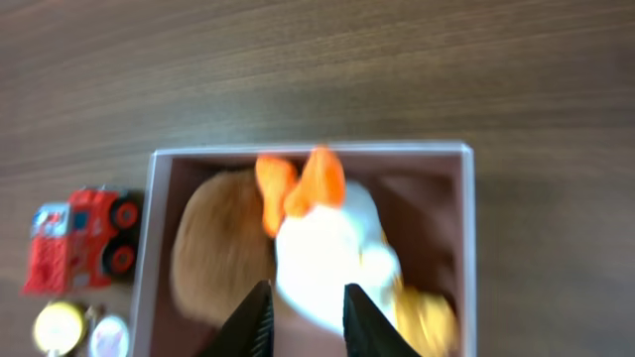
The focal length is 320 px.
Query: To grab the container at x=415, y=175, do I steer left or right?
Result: right
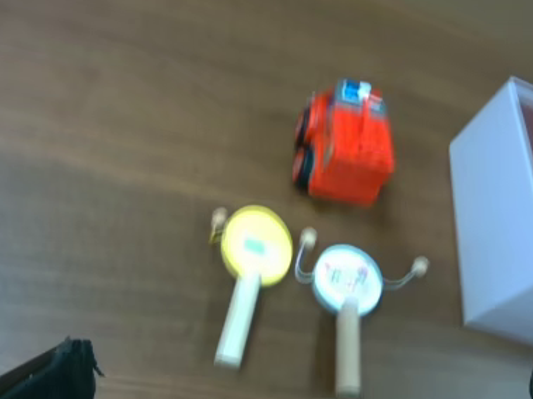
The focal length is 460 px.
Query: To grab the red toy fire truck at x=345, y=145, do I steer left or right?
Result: right
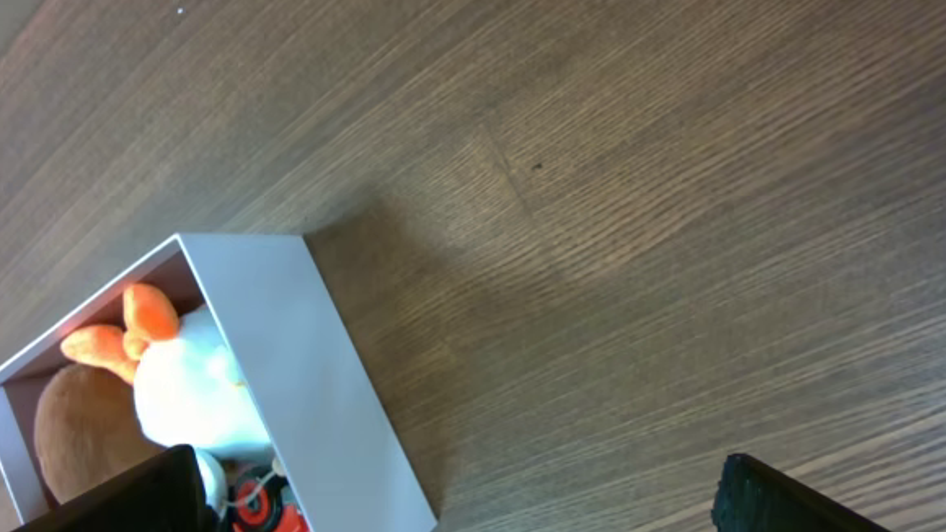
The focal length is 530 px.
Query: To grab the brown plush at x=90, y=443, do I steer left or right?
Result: left
